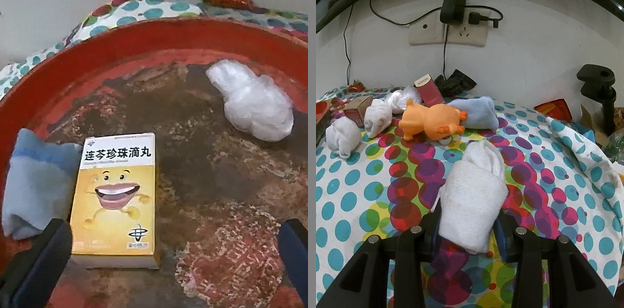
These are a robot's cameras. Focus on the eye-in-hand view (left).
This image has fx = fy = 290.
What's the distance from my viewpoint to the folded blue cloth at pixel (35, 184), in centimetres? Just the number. 16.6
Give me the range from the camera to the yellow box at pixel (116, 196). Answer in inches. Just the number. 6.6
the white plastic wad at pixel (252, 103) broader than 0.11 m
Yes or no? no
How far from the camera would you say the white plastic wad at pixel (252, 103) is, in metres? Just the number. 0.200
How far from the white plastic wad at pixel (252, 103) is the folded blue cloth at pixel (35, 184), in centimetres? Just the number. 15.9
